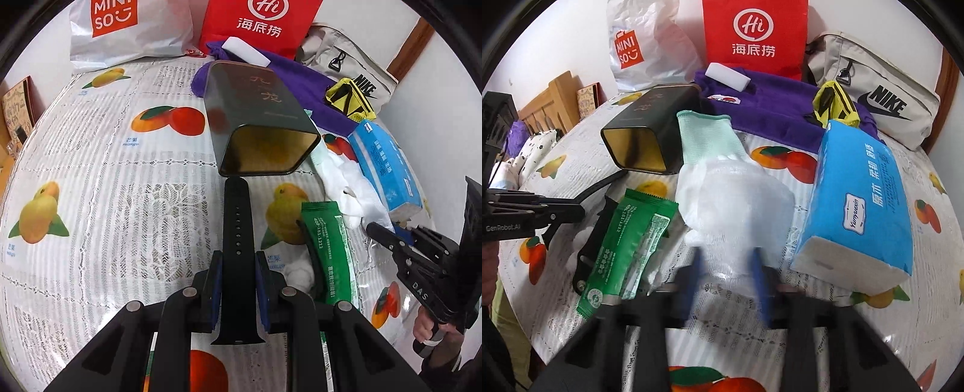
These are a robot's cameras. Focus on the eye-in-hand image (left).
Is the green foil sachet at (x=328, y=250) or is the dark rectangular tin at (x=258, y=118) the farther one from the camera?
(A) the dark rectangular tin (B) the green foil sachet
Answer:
B
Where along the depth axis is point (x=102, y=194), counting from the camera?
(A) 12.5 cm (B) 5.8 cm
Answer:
A
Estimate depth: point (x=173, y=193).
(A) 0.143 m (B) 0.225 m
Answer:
A
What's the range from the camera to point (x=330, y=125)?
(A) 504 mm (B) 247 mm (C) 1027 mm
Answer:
B
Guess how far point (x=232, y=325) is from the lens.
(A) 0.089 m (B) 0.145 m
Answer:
A
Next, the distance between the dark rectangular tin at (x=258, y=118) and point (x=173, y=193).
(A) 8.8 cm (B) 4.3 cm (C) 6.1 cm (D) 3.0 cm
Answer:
A
